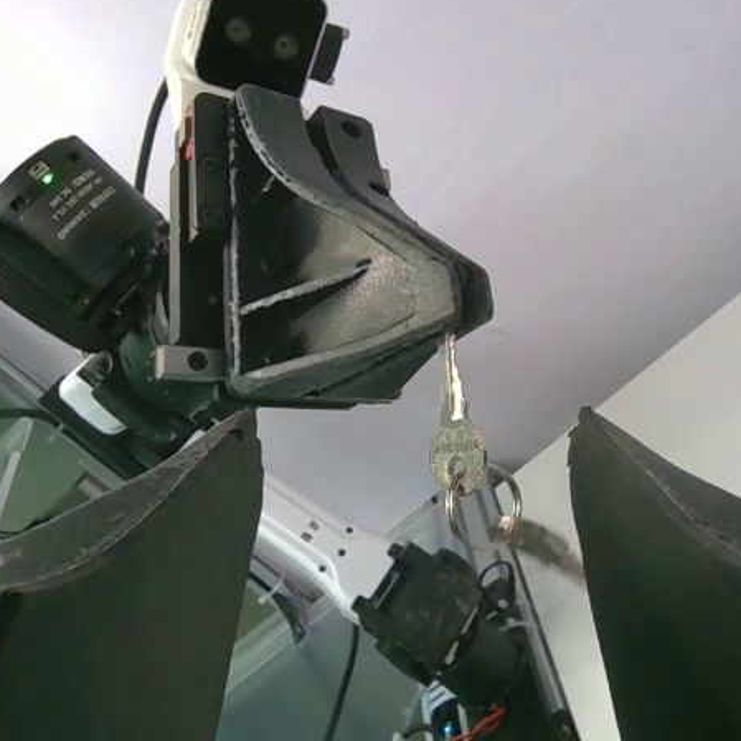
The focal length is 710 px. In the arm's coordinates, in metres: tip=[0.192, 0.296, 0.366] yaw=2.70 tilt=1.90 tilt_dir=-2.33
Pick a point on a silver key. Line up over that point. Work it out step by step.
Silver key: pixel (456, 448)
Where the gripper would land: (463, 469)
Offset right in the picture: about 0.001 m
Offset up in the picture: about 0.006 m
Picture right, in the arm's axes = (cos(yaw), sin(yaw)) = (cos(2.70), sin(2.70)) = (-0.904, 0.427)
Picture up, in the arm's axes = (-sin(yaw), cos(yaw)) = (-0.427, -0.904)
Move = offset right * picture right + offset up * picture up = 0.001 * (-0.904, 0.427) + 0.006 * (-0.427, -0.904) = (-0.003, -0.005) m
New position = tip + move = (0.192, 0.296) + (-0.003, -0.005) = (0.189, 0.291) m
Length of the move = sqrt((-0.003)^2 + (-0.005)^2) = 0.006 m
Already lined up (within 0.02 m)? 0.006 < 0.02, so yes
